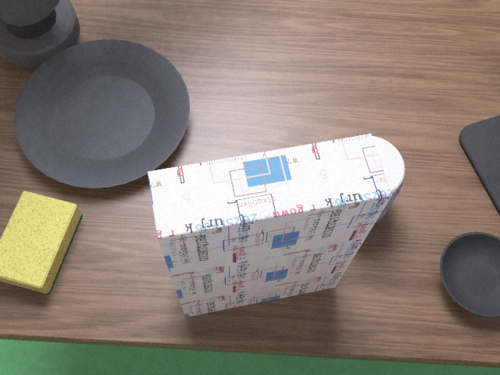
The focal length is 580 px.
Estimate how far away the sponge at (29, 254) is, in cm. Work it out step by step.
Physical size: about 11.4 cm
Edge pixels: (17, 286), (53, 198)
Apparent size = sqrt((53 - 17)^2 + (286 - 198)^2) = 95 px
Distance from the camera = focal length * physical size / apparent size = 580 * 11.4 / 95 = 69.6 cm
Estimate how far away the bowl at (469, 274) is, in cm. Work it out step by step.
Physical size: about 9.9 cm
Edge pixels: (469, 232), (469, 311)
Apparent size = 311 - 232 = 79 px
Distance from the camera = focal length * physical size / apparent size = 580 * 9.9 / 79 = 72.7 cm
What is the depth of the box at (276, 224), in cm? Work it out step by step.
Physical size: about 18.7 cm
Edge pixels: (160, 245), (384, 206)
Apparent size = sqrt((384 - 160)^2 + (245 - 206)^2) = 227 px
Distance from the camera = focal length * physical size / apparent size = 580 * 18.7 / 227 = 47.8 cm
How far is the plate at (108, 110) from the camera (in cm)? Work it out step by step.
Physical size: about 23.5 cm
Edge pixels: (18, 141), (185, 85)
Apparent size = sqrt((185 - 18)^2 + (141 - 85)^2) = 176 px
Distance from the camera = focal length * physical size / apparent size = 580 * 23.5 / 176 = 77.4 cm
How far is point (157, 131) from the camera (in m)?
0.794
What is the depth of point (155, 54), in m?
0.830
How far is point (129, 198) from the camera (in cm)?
76.0
